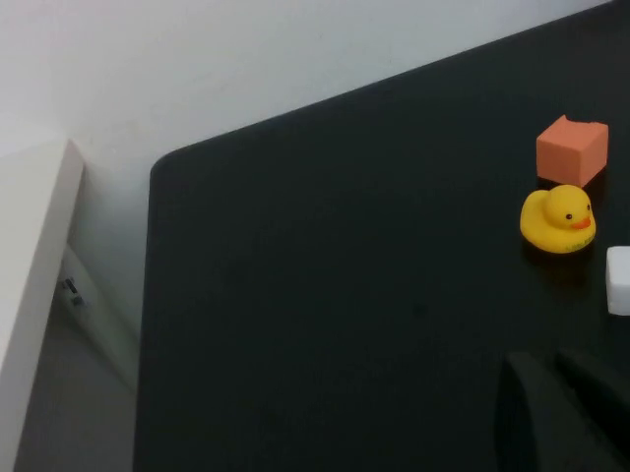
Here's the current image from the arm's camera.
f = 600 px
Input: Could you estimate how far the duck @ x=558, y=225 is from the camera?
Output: 42.6 centimetres
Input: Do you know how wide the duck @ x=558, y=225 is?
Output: 5.1 centimetres
